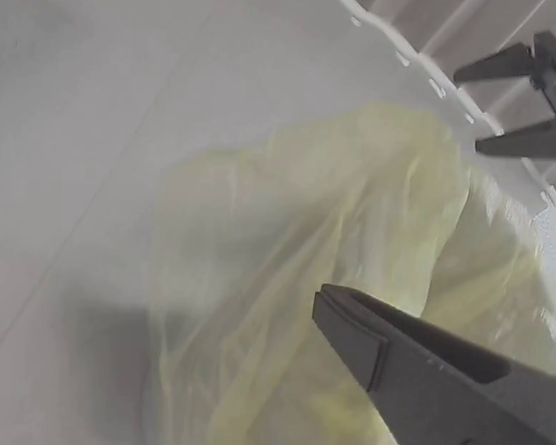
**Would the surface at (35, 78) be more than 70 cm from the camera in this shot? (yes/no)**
no

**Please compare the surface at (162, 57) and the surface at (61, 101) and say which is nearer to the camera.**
the surface at (61, 101)

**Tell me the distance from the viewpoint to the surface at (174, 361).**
31.8 cm

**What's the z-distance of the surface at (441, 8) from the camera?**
110.2 cm

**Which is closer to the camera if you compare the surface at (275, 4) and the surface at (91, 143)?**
the surface at (91, 143)

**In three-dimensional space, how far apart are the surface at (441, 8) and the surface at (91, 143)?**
120.7 cm

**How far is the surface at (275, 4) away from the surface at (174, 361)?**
78.7 cm

